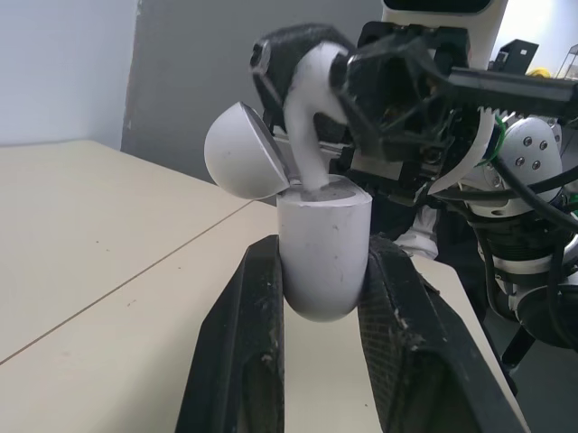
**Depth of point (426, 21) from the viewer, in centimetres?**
12.9

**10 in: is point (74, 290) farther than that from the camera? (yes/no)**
yes

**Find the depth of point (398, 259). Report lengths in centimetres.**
7.9

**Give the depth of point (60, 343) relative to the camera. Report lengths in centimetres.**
27.2

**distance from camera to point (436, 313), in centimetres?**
6.5

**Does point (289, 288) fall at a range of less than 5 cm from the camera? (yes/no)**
no

